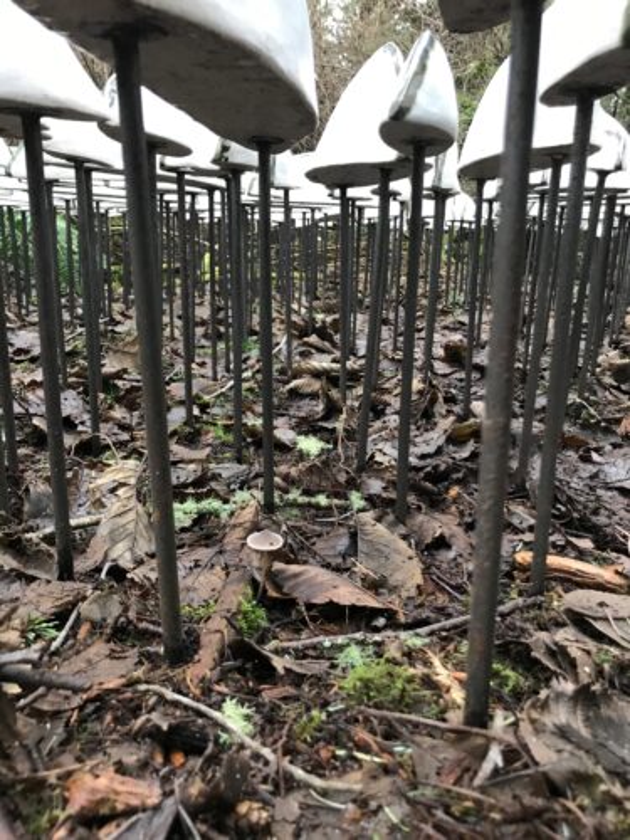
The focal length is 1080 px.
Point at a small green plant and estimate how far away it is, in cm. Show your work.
Location: (383, 686)
Edge pixels: (341, 682), (424, 693)
Span in pixels = sqrt((424 - 341)^2 + (693 - 682)^2) = 84 px
Physical span ≈ 5.0 cm
Distance from the camera = focal length * physical span / span in pixels = 1080 * 5.0 / 84 = 64.3 cm
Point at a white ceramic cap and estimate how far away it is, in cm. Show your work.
Location: (362, 126)
Edge pixels: (340, 185), (390, 44)
Span in pixels = sqrt((390 - 340)^2 + (185 - 44)^2) = 150 px
Physical span ≈ 13.8 cm
Distance from the camera = focal length * physical span / span in pixels = 1080 * 13.8 / 150 = 99.4 cm
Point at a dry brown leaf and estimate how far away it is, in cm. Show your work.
Location: (321, 587)
Edge pixels: (269, 573), (390, 607)
Span in pixels = sqrt((390 - 269)^2 + (607 - 573)^2) = 126 px
Physical span ≈ 9.2 cm
Distance from the camera = focal length * physical span / span in pixels = 1080 * 9.2 / 126 = 78.9 cm
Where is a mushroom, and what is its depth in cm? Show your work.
Location: (264, 551)
Edge pixels: (259, 593), (266, 530)
Span in pixels = sqrt((266 - 259)^2 + (593 - 530)^2) = 63 px
Physical span ≈ 4.6 cm
Distance from the camera = focal length * physical span / span in pixels = 1080 * 4.6 / 63 = 78.9 cm
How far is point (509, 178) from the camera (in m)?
0.568
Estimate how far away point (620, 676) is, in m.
0.679
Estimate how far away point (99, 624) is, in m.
0.741
